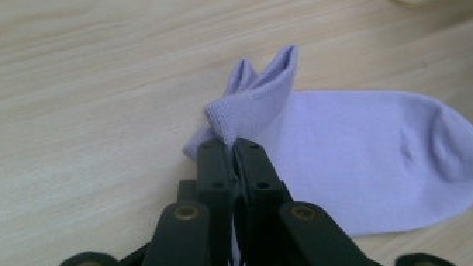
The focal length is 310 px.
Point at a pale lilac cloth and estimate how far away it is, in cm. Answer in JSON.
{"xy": [379, 155], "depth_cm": 18.0}
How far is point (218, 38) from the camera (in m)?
0.181
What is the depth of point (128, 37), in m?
0.166
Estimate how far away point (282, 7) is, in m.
0.201
